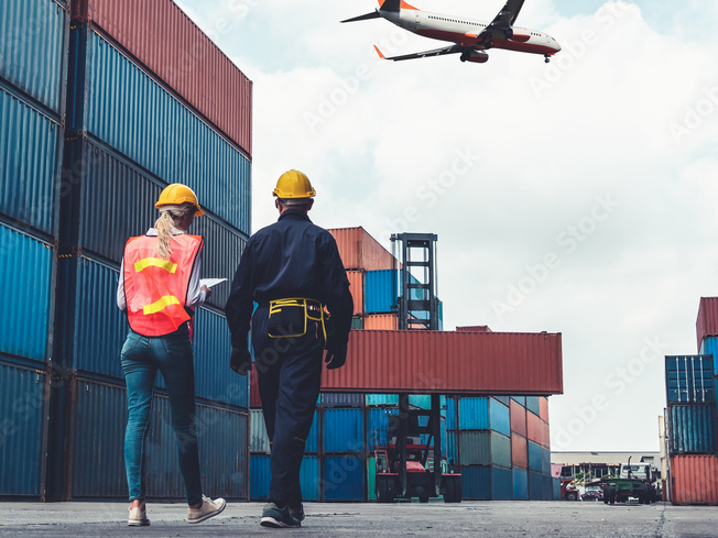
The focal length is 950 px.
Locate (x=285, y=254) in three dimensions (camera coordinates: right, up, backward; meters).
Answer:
(-0.40, 0.08, -5.13)

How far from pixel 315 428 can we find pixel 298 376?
35015mm

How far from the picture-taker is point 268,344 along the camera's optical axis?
5.01 meters

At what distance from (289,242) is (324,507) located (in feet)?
24.8

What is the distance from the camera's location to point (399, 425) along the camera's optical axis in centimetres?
2992

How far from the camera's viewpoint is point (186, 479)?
534 cm

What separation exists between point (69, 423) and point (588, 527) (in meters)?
12.7

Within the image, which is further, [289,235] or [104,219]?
[104,219]

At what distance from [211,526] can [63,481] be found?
12706 millimetres

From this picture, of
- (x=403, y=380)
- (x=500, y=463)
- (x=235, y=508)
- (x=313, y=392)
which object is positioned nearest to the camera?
(x=313, y=392)

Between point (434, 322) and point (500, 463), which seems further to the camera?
point (500, 463)

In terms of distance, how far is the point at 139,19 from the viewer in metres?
20.9

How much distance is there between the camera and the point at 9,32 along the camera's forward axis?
1670 centimetres

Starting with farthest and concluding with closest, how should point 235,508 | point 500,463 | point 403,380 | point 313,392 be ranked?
point 500,463 > point 403,380 > point 235,508 > point 313,392

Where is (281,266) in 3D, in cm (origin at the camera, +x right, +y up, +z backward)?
(-42, 1, -514)

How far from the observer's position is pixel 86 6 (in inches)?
746

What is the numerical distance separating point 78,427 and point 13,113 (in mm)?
5818

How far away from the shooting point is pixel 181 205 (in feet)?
17.4

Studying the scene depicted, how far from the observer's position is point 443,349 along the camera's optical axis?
28925mm

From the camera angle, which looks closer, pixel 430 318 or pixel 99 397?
pixel 99 397

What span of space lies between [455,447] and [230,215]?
2592cm

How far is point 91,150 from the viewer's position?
18.7 metres

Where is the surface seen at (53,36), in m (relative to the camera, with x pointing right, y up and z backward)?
(-5.94, 4.52, -18.01)
